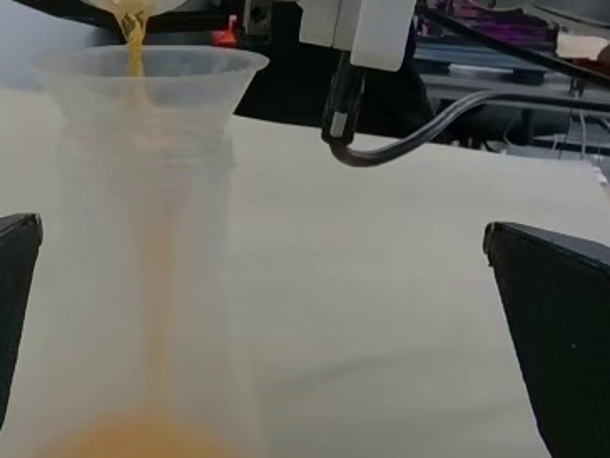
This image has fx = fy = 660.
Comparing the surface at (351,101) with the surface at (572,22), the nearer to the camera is the surface at (351,101).
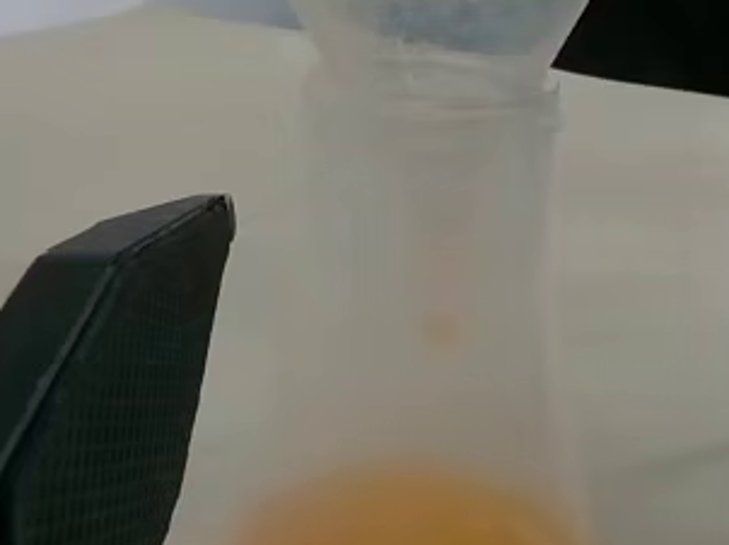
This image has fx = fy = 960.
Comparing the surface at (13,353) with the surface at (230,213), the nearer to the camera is the surface at (13,353).
